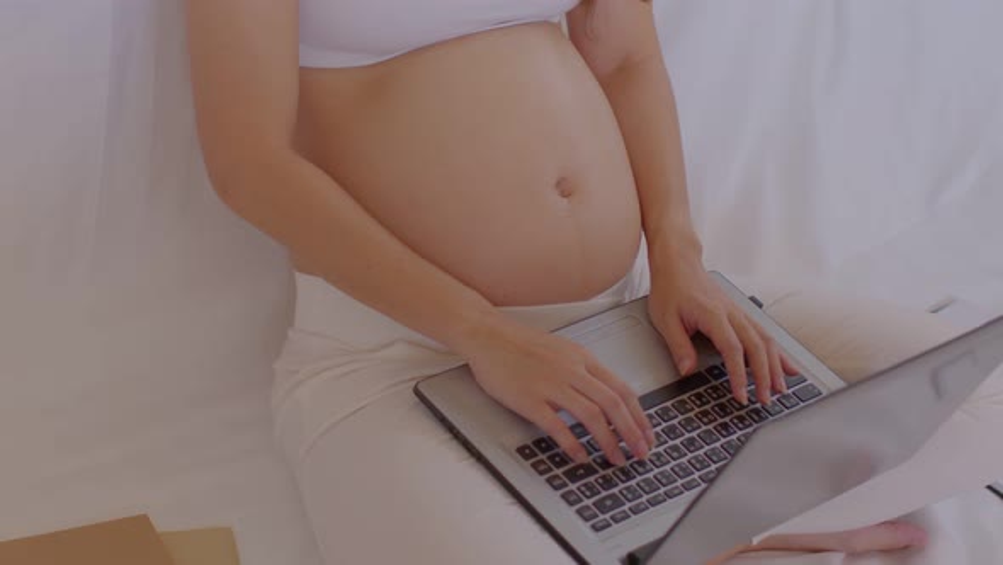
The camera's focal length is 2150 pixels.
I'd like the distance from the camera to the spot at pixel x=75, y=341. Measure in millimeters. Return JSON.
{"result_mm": 2269}
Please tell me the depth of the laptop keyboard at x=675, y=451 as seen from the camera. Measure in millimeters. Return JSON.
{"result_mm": 1967}
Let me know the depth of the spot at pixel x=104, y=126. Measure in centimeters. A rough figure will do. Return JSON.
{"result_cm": 223}
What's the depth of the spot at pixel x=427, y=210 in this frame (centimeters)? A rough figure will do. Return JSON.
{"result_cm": 209}
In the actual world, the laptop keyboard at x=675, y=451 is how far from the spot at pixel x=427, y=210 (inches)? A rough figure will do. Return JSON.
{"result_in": 14}
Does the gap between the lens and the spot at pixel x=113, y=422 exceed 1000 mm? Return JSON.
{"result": true}
